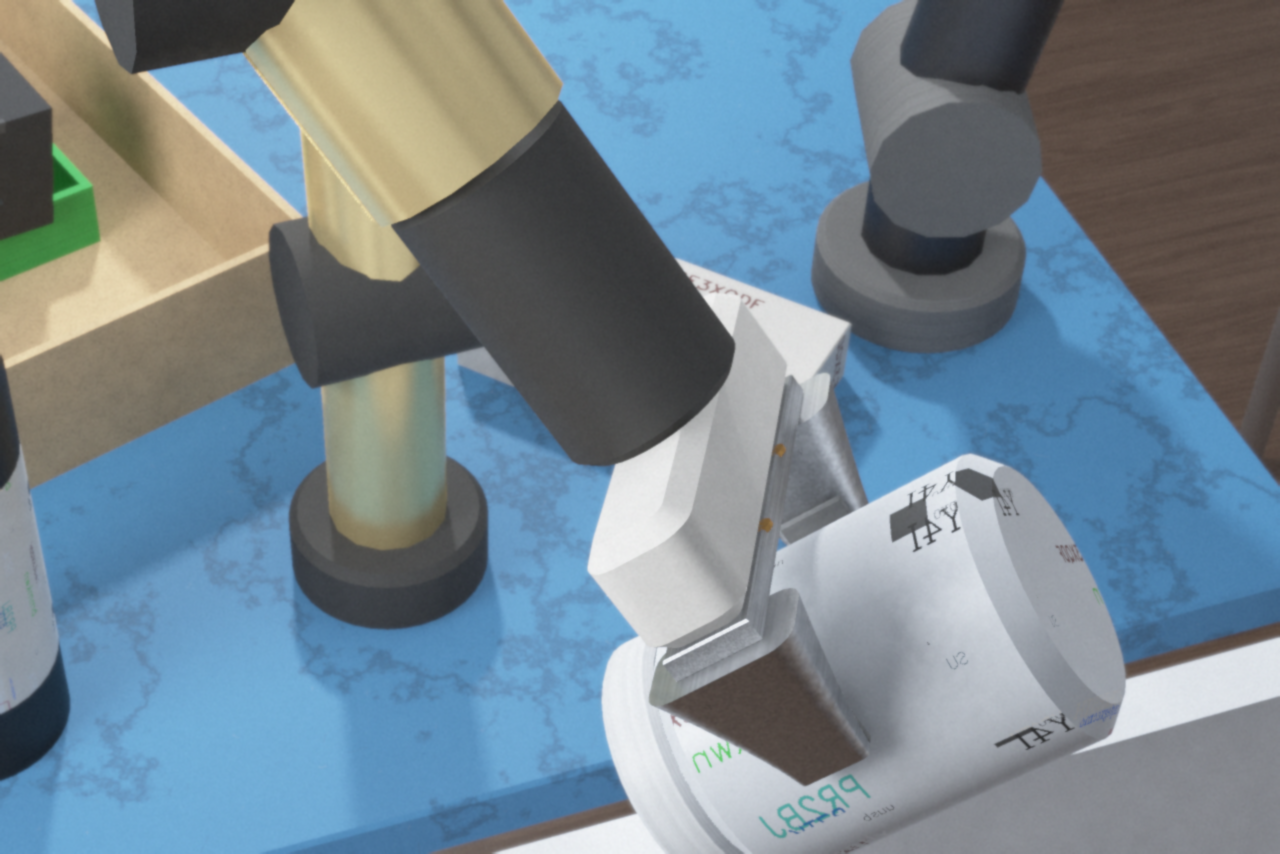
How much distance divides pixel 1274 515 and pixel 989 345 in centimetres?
16.3

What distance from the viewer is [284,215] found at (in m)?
1.07

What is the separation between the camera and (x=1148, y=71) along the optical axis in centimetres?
270.1

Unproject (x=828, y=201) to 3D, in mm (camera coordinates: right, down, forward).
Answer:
(99, -119, 1218)

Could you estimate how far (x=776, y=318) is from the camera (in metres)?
1.10

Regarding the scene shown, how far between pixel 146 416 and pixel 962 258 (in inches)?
15.60

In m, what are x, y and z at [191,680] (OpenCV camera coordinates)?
(-0.188, 0.106, 0.969)

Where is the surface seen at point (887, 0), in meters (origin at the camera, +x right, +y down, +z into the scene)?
(0.145, -0.250, 1.354)

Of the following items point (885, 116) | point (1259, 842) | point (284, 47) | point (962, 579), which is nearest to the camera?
point (284, 47)

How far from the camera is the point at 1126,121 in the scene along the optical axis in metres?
2.63

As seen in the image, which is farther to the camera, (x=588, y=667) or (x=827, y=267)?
(x=827, y=267)

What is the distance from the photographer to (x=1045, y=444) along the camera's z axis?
1.09 meters

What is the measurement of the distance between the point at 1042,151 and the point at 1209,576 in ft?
5.24

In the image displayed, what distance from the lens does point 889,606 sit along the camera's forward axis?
0.51 metres

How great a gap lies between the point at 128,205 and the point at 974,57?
0.44 m

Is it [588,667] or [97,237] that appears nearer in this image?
[588,667]

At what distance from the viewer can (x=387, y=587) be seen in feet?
3.18

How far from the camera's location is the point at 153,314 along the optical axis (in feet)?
3.38

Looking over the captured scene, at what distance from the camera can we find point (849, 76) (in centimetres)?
129.9

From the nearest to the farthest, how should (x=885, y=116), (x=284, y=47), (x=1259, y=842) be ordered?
(x=284, y=47) → (x=1259, y=842) → (x=885, y=116)

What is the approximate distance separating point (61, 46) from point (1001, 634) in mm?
845

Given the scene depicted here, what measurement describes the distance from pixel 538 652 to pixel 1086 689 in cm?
50.5

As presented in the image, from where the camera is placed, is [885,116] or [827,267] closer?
[885,116]
